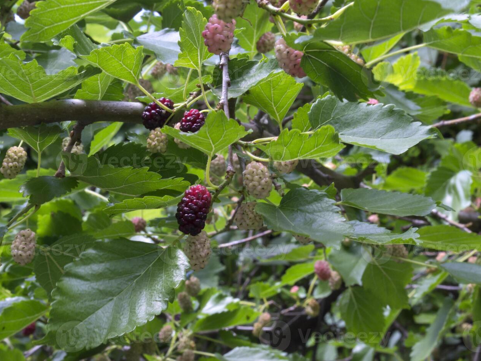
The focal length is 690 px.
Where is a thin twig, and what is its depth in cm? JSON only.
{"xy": [70, 146], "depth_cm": 34.8}
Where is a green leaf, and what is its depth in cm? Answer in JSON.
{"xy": [119, 289], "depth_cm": 31.1}
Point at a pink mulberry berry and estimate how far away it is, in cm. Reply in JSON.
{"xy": [218, 35], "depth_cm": 30.7}
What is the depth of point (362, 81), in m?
0.326
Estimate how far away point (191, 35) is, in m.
0.308
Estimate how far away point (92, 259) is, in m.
0.318
